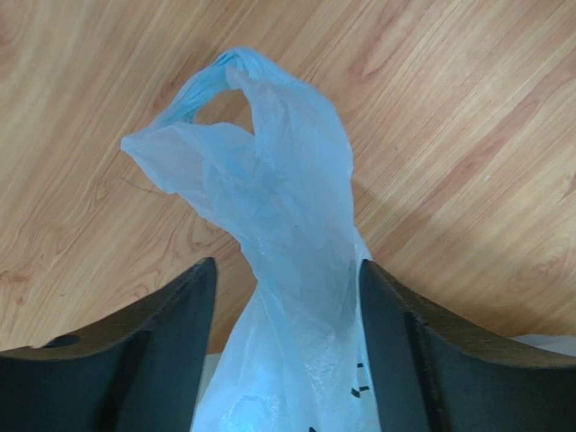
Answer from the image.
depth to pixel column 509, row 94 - 23.3 cm
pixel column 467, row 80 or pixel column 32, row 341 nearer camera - pixel column 467, row 80
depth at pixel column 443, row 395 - 6.9 cm
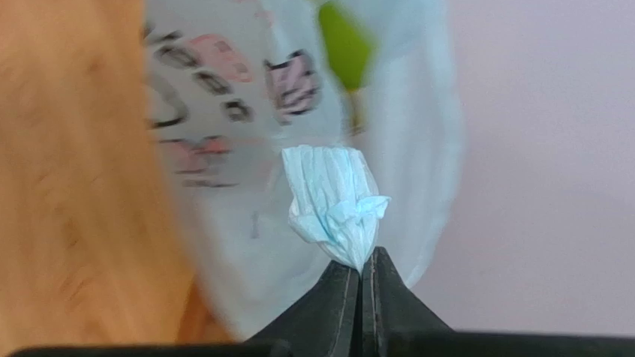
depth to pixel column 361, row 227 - 13.0 cm
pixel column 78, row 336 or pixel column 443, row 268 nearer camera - pixel column 78, row 336
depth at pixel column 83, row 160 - 50.6 cm
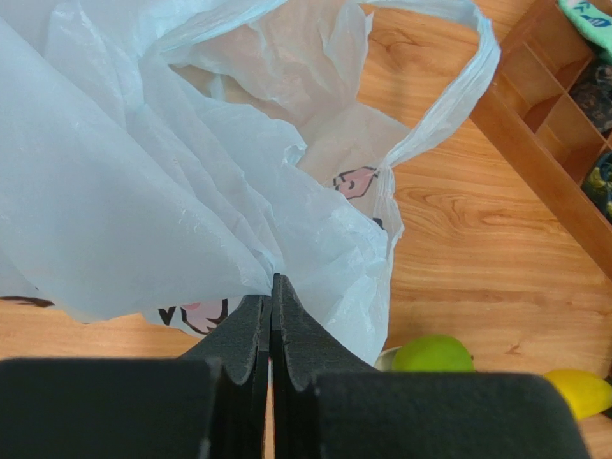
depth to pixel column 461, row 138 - 52.2 cm
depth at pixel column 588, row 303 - 56.6 cm
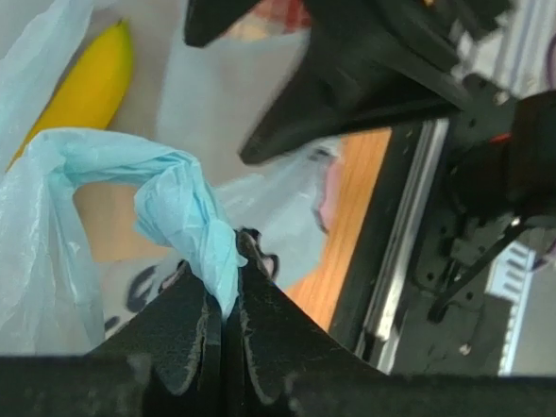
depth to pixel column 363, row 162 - 50.2 cm
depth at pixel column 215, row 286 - 10.8 cm
